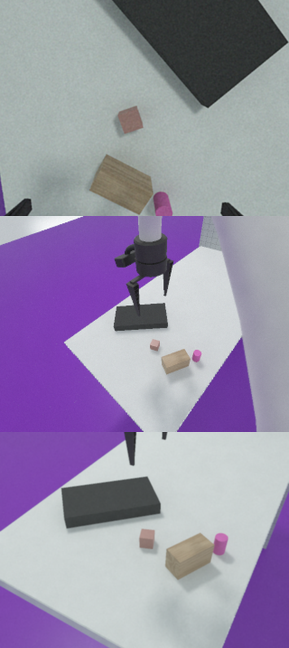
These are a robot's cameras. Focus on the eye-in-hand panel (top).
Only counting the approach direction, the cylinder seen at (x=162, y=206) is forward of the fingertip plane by 18 centimeters.
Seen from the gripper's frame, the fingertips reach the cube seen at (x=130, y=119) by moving 1 centimeter right, 0 centimeters up and 19 centimeters forward.
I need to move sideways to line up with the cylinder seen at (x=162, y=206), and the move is 6 centimeters right.
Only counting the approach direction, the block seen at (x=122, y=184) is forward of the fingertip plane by 17 centimeters.
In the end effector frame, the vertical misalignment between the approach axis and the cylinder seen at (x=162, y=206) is 13 centimeters down.
